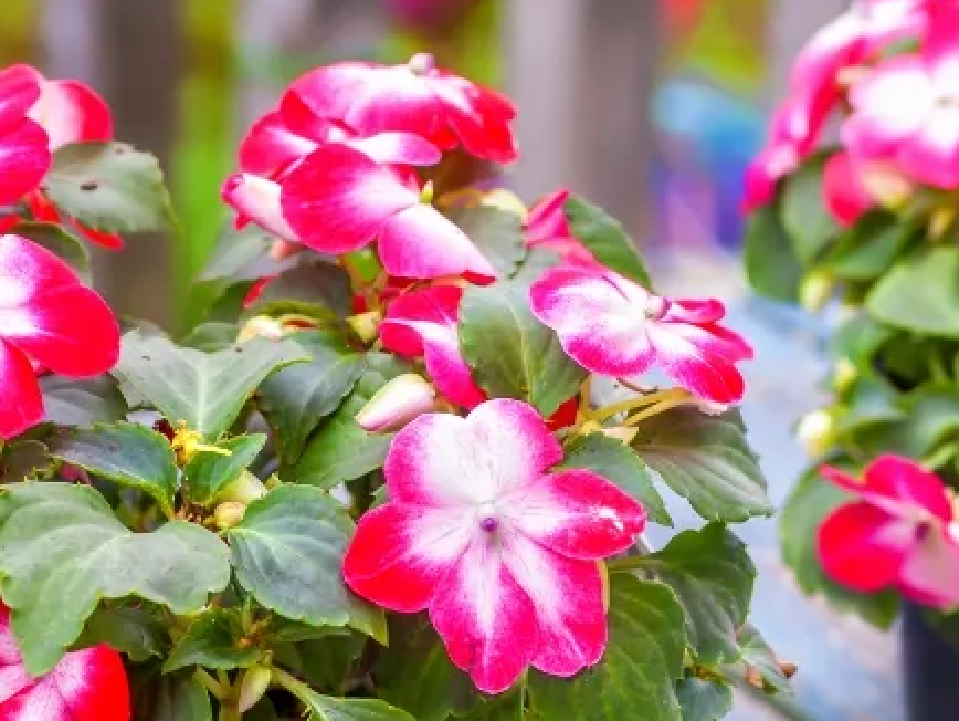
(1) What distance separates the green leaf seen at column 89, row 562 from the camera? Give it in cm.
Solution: 59.0 centimetres
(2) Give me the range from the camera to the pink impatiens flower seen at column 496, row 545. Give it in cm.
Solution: 60.4 centimetres
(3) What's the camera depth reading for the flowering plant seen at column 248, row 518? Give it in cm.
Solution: 60.9 centimetres
